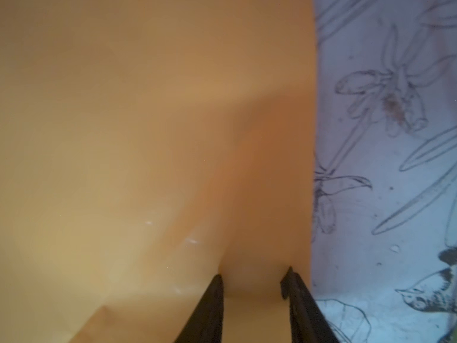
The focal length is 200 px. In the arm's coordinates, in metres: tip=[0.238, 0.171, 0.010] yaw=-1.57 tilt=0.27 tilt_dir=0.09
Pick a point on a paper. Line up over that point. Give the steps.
Paper: at (426, 67)
Going straight down, the gripper lands at: (253, 279)
Error right in the picture ~ 0.068 m
Error up in the picture ~ 0.090 m
Picture right, in the arm's axes = (cos(yaw), sin(yaw)) = (cos(-1.57), sin(-1.57)) = (0.001, -1.000)
Picture up, in the arm's axes = (-sin(yaw), cos(yaw)) = (1.000, 0.001)
Move = error right * picture right + error up * picture up = 0.068 * (0.001, -1.000) + 0.090 * (1.000, 0.001) = (0.090, -0.068) m
New position = tip + move = (0.238, 0.171) + (0.090, -0.068) = (0.328, 0.103) m
Distance to move = sqrt(0.090**2 + (-0.068)**2) = 0.113 m
Lined up already (within 0.02 m)? 0.113 >= 0.02, so no
